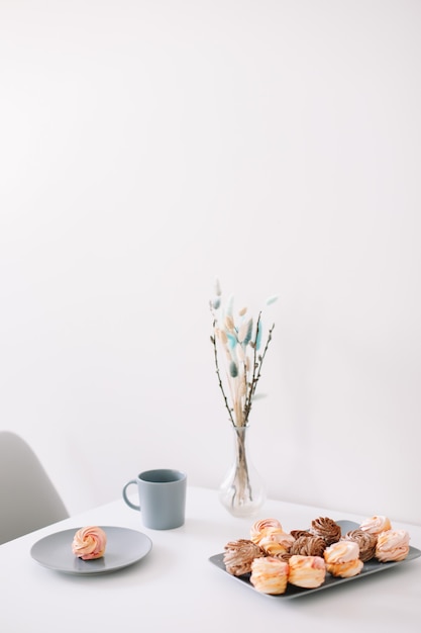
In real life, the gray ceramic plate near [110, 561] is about 0.19 m long.
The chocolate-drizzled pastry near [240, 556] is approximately 0.06 m in width.
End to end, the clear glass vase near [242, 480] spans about 0.16 m.
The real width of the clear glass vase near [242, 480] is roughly 0.07 m.
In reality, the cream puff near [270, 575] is 0.06 m wide.
